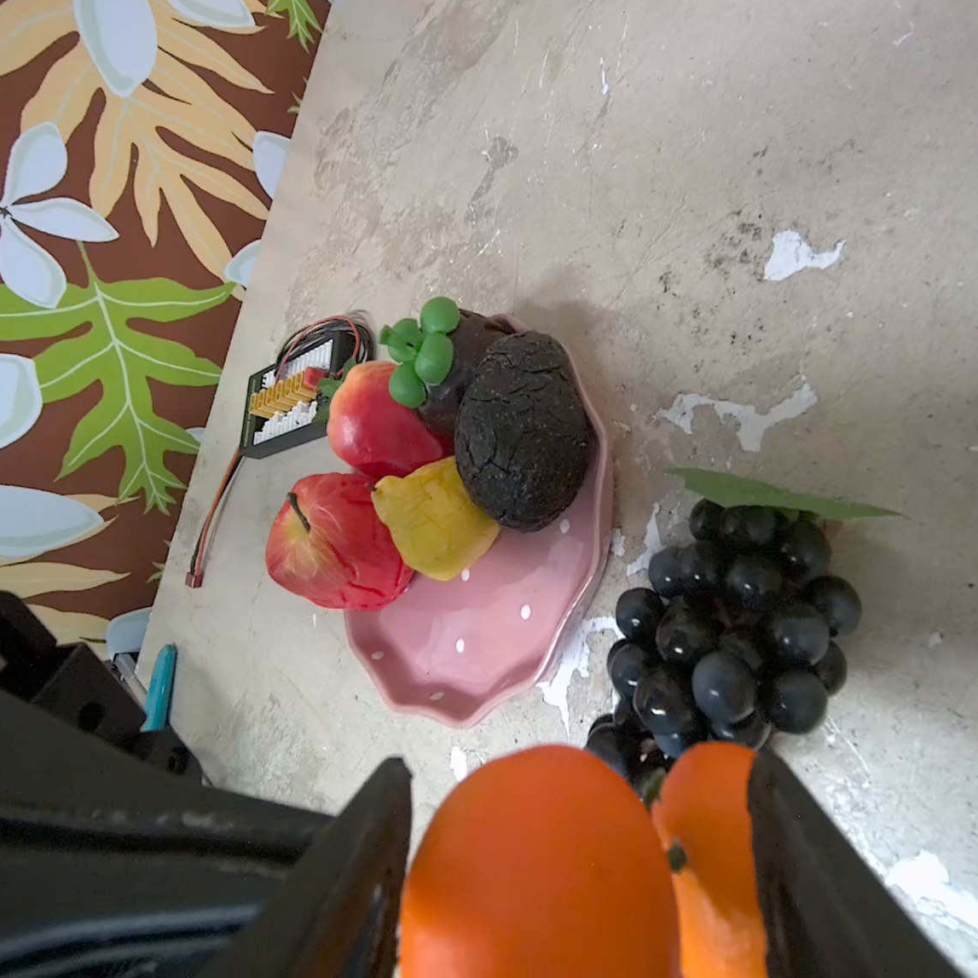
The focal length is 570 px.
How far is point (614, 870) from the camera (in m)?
0.08
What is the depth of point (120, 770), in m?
0.09
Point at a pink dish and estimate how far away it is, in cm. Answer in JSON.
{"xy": [458, 645], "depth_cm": 29.5}
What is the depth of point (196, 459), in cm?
62.3
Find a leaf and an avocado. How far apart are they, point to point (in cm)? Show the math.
Leaf: pixel (720, 482), depth ≈ 21.4 cm
Avocado: pixel (526, 439), depth ≈ 22.8 cm
Offset in the image plane ≈ 7.5 cm
Depth offset = 22.8 - 21.4 = 1.4 cm
Total distance = √(offset in the image plane² + depth offset²) = √(7.5² + 1.4²) = 7.6 cm
